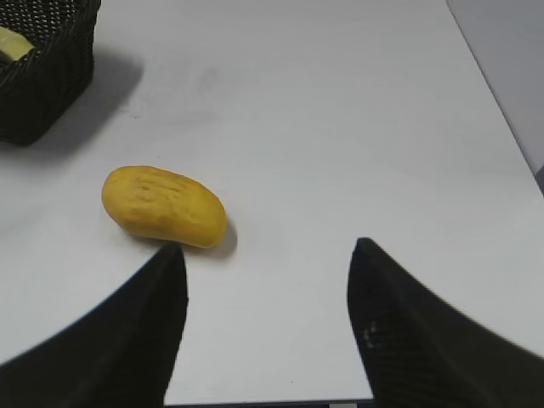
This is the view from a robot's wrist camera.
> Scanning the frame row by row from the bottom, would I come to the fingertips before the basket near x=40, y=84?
Yes.
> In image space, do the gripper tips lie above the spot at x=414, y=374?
Yes.
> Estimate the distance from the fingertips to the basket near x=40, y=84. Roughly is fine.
0.38 m.
